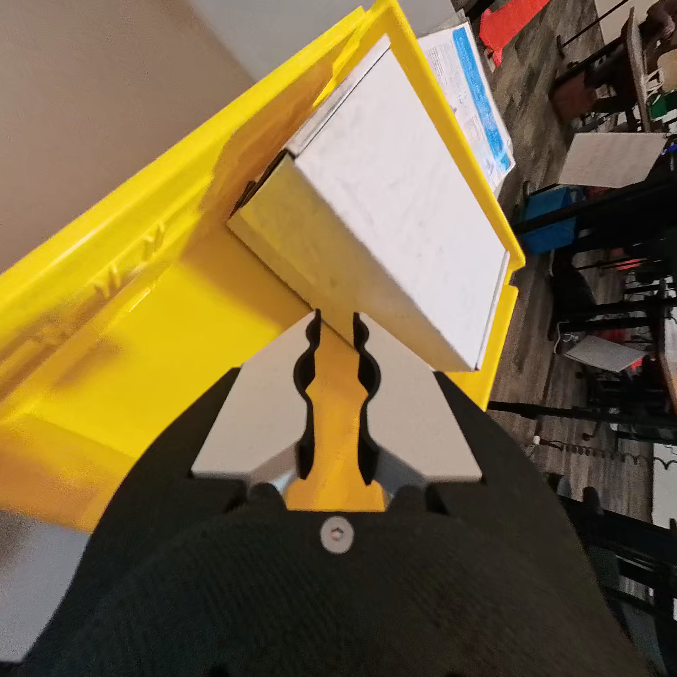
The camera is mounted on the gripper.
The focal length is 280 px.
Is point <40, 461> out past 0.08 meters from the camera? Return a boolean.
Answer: True
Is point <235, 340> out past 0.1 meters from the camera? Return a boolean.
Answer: True
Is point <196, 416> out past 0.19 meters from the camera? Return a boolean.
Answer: False
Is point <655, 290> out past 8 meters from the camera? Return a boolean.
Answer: False
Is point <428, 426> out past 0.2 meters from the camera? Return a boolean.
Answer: False
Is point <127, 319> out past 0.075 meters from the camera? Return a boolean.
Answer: True
